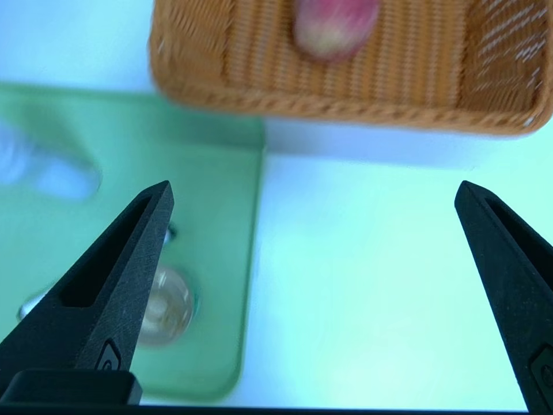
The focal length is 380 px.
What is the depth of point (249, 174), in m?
0.346
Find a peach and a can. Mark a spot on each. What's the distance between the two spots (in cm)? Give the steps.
Peach: at (335, 26), depth ≈ 29.3 cm
Can: at (166, 309), depth ≈ 30.0 cm
Gap across the image ≈ 26.2 cm
Depth gap = 30.0 − 29.3 = 0.7 cm
Straight-line distance = √(gap across the image² + depth gap²) = √(26.2² + 0.7²) = 26.2 cm
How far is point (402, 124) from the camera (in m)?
0.263
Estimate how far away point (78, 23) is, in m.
0.366
